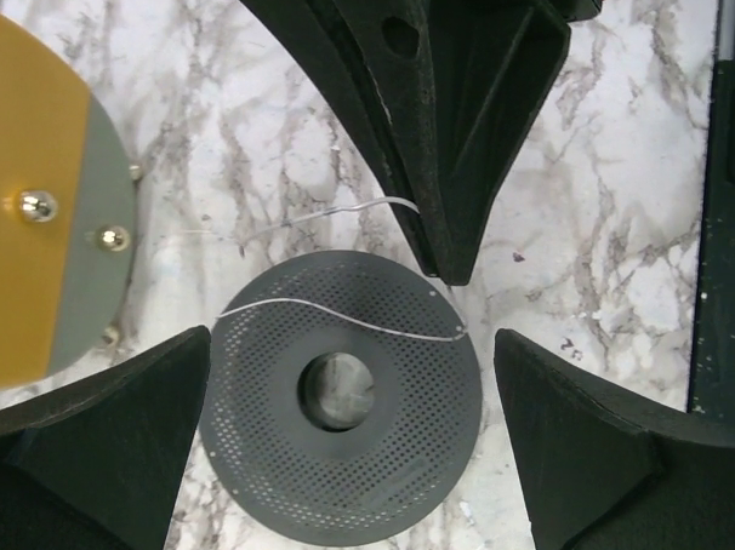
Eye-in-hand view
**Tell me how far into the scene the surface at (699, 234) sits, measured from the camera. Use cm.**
38.2 cm or so.

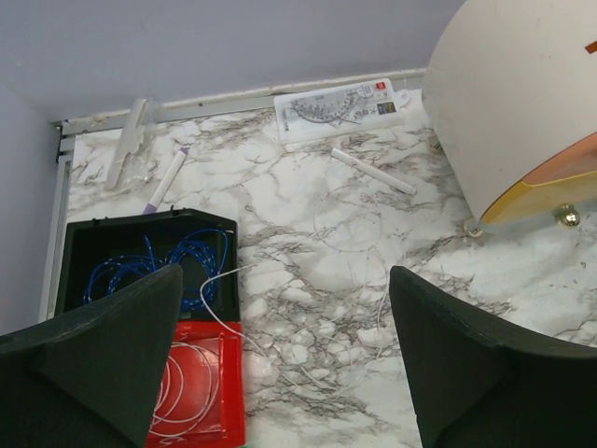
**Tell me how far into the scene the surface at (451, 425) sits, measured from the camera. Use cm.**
8.8 cm or so.

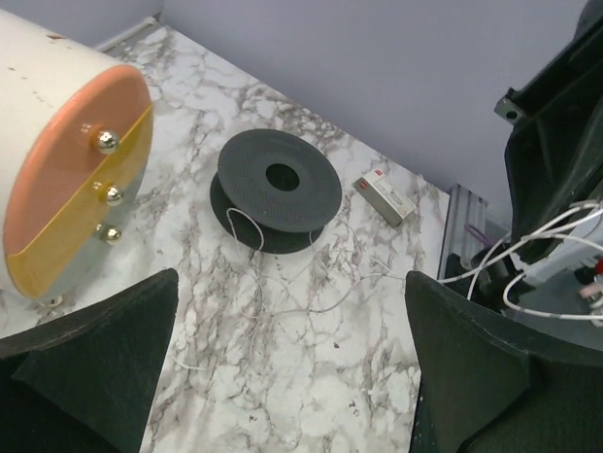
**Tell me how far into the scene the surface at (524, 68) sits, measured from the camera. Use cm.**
65.0 cm or so.

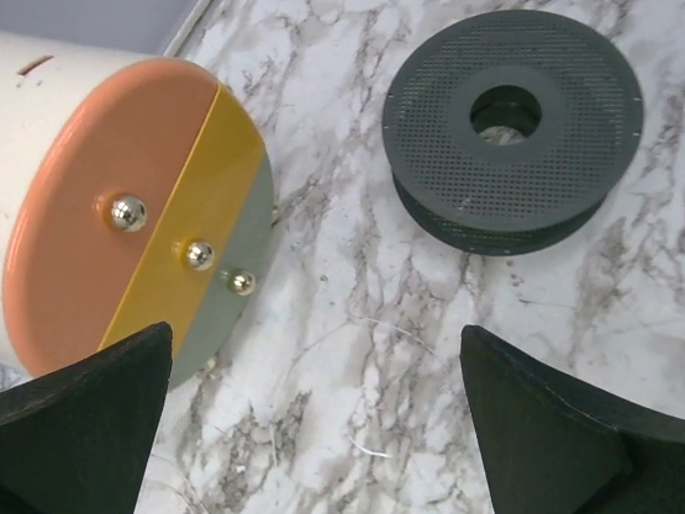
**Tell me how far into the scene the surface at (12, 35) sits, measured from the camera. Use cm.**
31.8 cm or so.

